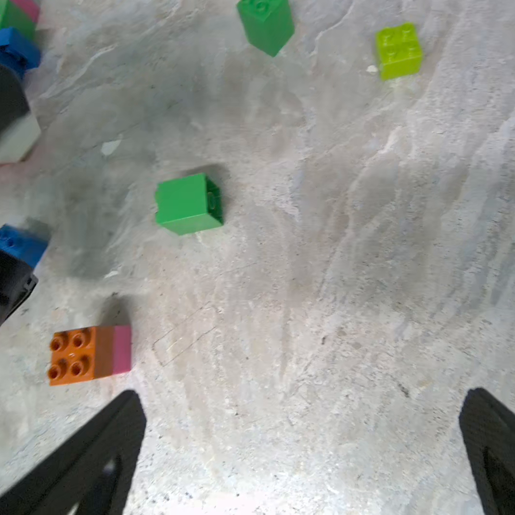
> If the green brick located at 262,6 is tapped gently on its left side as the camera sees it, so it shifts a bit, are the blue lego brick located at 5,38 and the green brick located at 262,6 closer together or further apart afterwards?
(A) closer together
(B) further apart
(B)
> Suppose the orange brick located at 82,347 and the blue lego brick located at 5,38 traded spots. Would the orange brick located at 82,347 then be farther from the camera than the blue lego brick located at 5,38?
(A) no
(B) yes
(B)
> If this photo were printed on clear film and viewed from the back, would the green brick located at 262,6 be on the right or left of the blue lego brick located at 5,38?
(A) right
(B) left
(B)
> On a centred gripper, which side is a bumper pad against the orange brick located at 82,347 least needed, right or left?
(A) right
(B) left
(A)
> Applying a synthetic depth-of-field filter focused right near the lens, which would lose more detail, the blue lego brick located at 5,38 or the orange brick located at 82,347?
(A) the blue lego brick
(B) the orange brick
(A)
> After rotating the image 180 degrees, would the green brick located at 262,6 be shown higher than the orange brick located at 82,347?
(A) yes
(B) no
(B)
